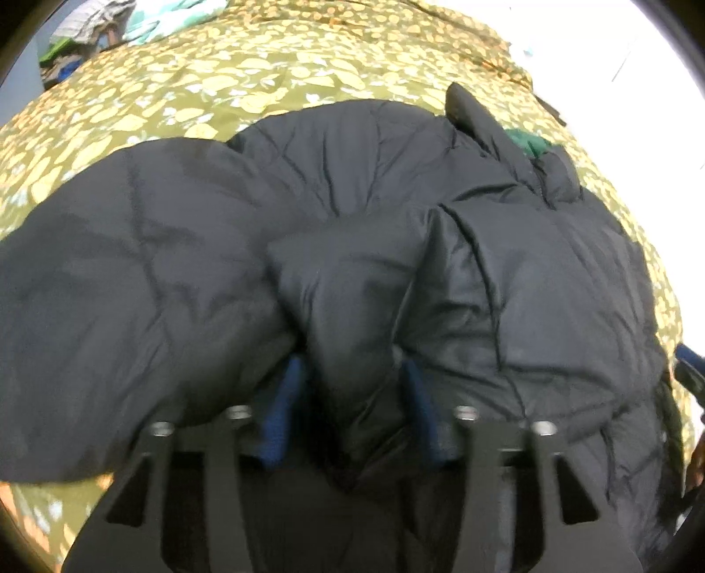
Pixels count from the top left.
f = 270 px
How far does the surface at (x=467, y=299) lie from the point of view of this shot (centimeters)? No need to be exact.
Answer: 10
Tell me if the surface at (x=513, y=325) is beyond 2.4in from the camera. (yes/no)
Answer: yes
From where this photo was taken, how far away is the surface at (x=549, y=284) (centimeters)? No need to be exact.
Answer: 10
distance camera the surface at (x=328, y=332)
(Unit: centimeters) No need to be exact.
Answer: 9
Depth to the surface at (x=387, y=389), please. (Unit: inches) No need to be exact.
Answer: 4
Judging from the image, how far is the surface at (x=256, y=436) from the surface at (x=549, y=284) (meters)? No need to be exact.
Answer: 0.13
